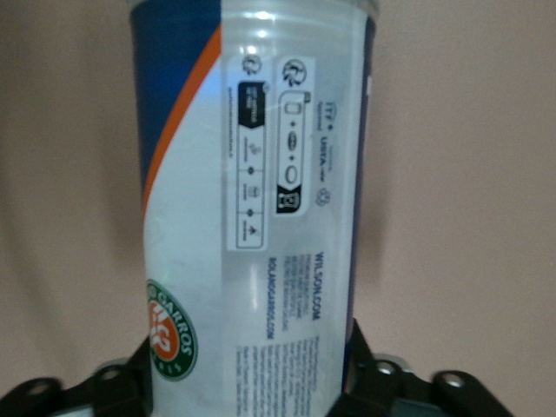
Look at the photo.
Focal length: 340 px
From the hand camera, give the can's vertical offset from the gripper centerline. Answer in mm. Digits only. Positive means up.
97
